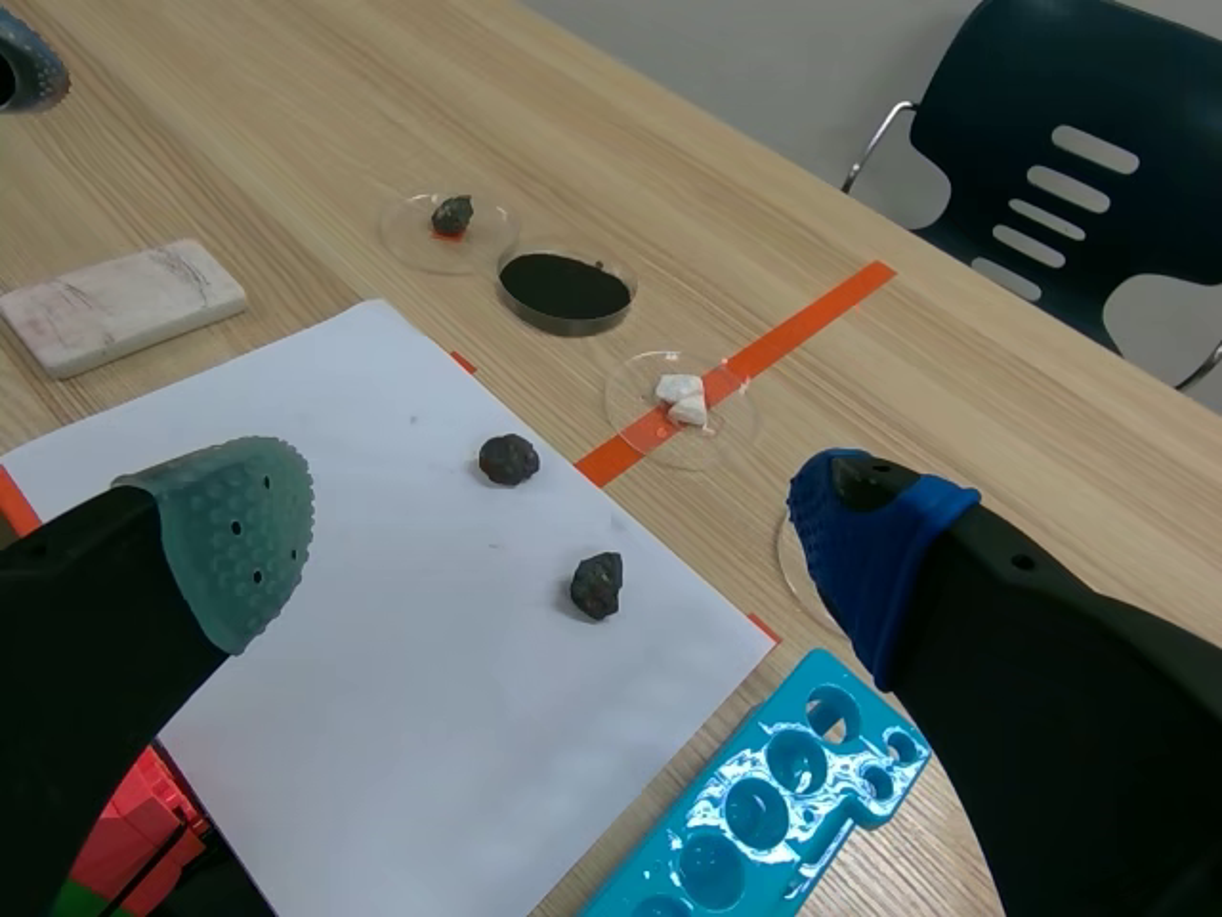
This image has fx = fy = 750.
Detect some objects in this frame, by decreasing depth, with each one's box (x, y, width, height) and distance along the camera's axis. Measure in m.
- black plastic chair: [842, 0, 380, 353], 0.959 m
- dark gray rock: [432, 195, 42, 42], 0.485 m
- dish of black powder: [500, 252, 132, 69], 0.474 m
- white stone chunk: [655, 374, 50, 31], 0.421 m
- white stone chunk: [668, 394, 40, 34], 0.413 m
- dark gray rock: [479, 434, 61, 53], 0.365 m
- dark gray rock: [569, 552, 53, 69], 0.327 m
- white paper sheet: [2, 304, 769, 613], 0.314 m

